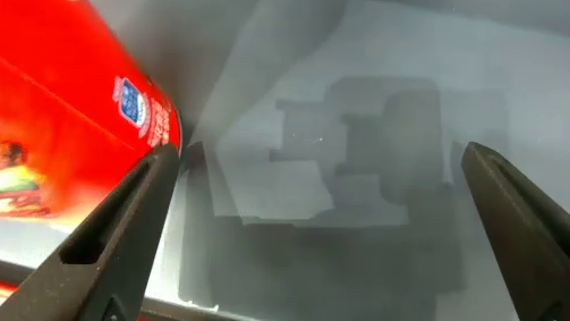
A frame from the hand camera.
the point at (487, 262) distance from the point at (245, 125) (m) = 0.105
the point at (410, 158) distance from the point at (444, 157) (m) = 0.014
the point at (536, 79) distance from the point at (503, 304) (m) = 0.094
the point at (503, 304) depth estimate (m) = 0.128
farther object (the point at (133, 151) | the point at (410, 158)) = point at (410, 158)
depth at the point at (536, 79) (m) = 0.156
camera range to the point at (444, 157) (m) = 0.146
